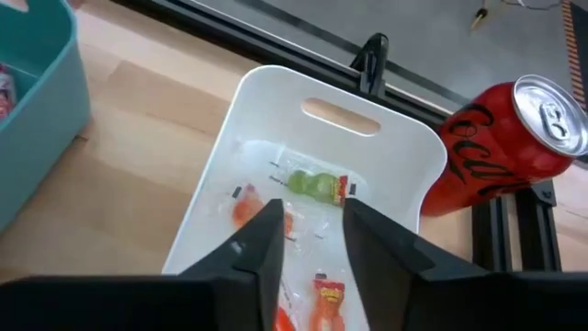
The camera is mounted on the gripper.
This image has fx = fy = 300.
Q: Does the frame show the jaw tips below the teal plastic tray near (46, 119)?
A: yes
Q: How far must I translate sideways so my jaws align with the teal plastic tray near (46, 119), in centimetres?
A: left: 14.0 cm
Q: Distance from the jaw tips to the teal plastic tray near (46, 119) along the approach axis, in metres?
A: 0.058 m
